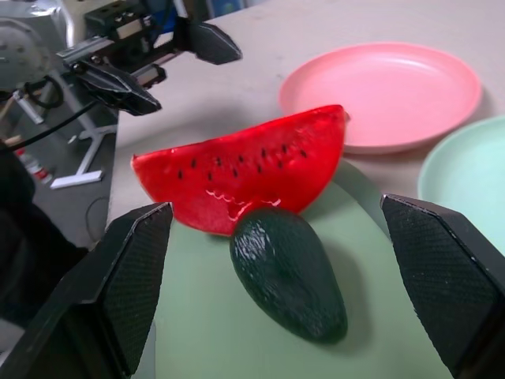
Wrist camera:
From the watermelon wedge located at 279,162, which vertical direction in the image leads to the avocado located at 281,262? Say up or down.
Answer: Down
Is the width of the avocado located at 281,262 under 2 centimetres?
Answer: No
